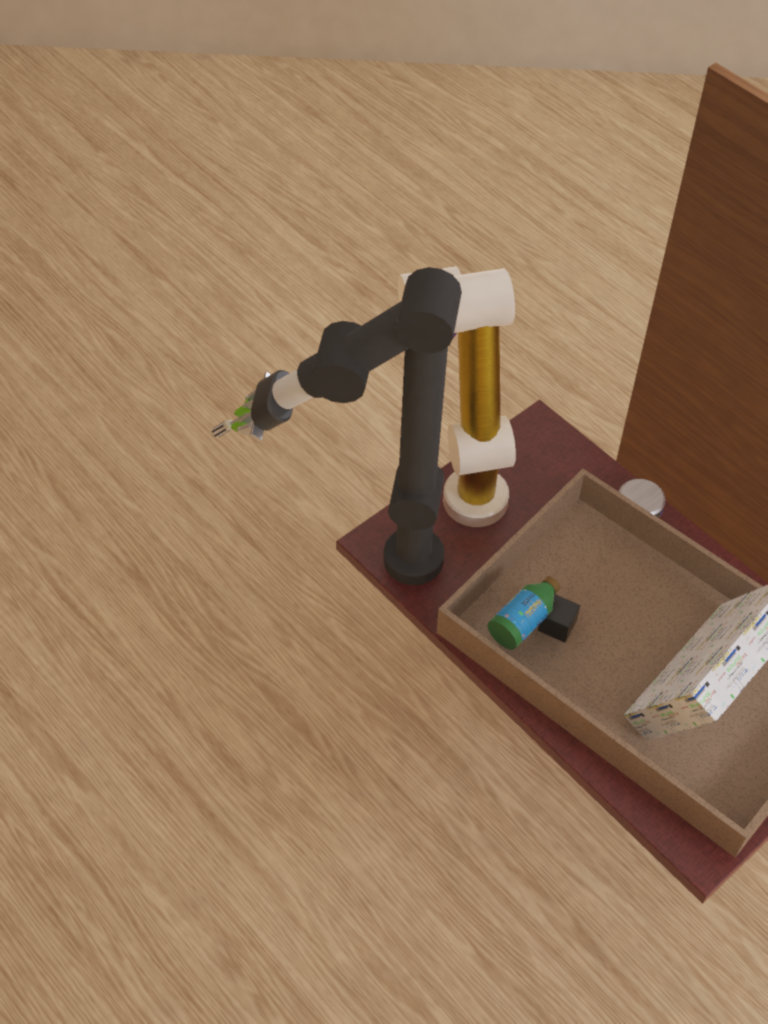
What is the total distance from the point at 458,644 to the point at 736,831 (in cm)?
53.9

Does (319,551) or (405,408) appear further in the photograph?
(319,551)

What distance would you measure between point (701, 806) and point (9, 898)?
1459 millimetres

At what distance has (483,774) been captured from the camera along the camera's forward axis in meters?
2.882

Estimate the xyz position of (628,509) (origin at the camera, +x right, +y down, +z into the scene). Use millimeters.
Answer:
(432, -4, 2365)

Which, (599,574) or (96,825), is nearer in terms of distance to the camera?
(599,574)

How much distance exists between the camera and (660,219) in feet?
12.922

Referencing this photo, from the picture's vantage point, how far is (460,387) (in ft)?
7.343

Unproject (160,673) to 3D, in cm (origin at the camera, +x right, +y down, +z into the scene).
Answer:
(-50.5, 36.5, 302.4)

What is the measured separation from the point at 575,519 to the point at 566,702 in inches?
16.60

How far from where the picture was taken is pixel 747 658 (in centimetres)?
203.0

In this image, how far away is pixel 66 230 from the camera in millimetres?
3894

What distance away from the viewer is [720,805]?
209.5 centimetres

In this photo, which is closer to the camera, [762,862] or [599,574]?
[599,574]

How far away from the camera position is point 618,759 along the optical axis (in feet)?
6.928

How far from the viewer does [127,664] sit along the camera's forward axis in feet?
9.965

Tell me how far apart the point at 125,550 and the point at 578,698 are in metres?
1.405
